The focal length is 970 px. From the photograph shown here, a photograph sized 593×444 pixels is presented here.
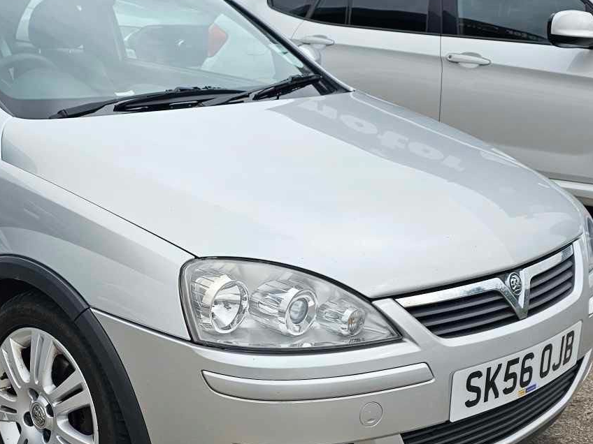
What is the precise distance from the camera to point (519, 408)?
2.65 m

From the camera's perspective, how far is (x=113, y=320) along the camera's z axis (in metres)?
2.29

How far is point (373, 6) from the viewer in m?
6.49

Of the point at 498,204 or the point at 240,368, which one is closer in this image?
the point at 240,368

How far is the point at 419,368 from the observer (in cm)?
230

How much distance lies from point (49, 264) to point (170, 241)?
1.24 ft

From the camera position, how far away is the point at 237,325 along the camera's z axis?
7.24ft

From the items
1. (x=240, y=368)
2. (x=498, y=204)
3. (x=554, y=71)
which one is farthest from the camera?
(x=554, y=71)

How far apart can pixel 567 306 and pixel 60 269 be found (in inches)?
53.6

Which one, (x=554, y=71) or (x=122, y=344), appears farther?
(x=554, y=71)

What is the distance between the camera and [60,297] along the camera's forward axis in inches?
94.0

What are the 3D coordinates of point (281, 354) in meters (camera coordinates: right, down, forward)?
(-0.04, 0.30, 2.20)

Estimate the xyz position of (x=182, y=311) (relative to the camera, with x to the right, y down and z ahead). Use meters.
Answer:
(-0.26, 0.20, 2.19)

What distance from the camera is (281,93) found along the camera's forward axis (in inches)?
134

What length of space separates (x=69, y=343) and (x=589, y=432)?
6.30 feet

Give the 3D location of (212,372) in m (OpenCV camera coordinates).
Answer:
(-0.19, 0.34, 2.17)

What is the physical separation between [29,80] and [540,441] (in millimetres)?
2049

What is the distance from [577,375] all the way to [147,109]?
4.92ft

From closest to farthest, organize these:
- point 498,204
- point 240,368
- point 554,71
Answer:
point 240,368, point 498,204, point 554,71

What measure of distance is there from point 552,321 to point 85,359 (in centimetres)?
122

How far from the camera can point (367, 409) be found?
225cm

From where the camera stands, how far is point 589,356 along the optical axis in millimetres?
3000
